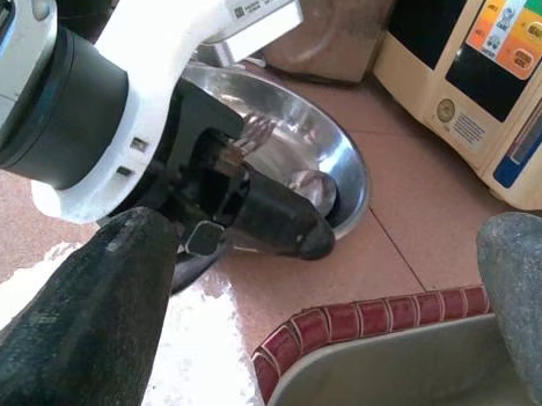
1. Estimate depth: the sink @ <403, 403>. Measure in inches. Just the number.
12.9
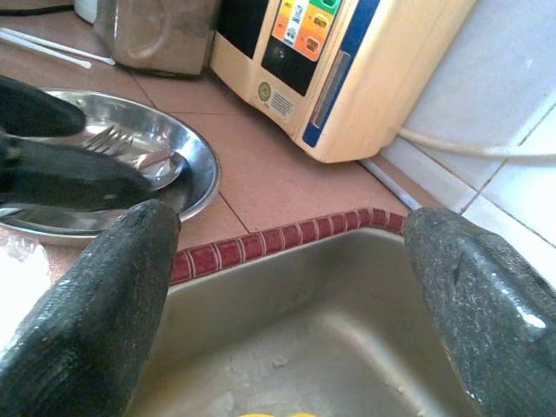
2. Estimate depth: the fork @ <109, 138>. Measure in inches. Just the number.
10.6
